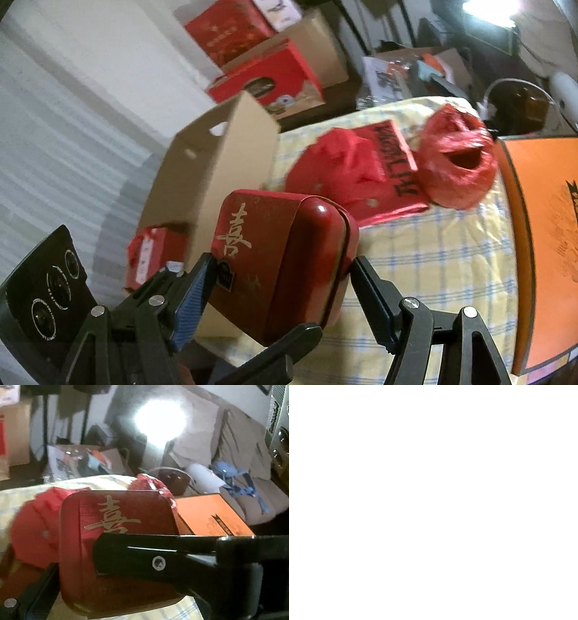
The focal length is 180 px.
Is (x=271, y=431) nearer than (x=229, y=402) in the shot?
Yes

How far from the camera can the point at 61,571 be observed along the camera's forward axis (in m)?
0.082

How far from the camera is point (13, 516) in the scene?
0.864ft

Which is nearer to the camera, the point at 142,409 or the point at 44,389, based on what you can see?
the point at 44,389

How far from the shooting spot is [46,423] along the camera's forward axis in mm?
735

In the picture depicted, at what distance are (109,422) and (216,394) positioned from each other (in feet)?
3.073

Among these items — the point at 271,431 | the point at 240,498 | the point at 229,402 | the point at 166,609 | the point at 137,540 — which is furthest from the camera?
the point at 229,402

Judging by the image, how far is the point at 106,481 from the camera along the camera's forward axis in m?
0.417

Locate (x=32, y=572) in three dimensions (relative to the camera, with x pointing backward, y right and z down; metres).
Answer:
(-0.200, -0.148, 0.092)

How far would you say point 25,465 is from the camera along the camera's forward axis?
639 mm

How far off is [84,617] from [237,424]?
1.568 m

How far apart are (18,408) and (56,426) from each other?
0.486 metres

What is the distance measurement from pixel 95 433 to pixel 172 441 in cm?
56.0

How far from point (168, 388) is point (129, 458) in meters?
0.466

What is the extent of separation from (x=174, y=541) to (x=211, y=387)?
156.4cm

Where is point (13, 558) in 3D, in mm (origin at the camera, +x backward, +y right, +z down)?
(-210, -188, 79)

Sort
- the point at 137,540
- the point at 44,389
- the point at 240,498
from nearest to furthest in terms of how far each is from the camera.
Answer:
the point at 137,540, the point at 44,389, the point at 240,498

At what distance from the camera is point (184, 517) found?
1.294ft

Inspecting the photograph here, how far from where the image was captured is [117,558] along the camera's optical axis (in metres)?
0.074

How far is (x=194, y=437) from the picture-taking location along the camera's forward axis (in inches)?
40.39

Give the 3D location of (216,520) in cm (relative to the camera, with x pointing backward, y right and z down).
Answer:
(-43.1, 18.0, 4.1)

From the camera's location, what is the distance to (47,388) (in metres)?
0.562
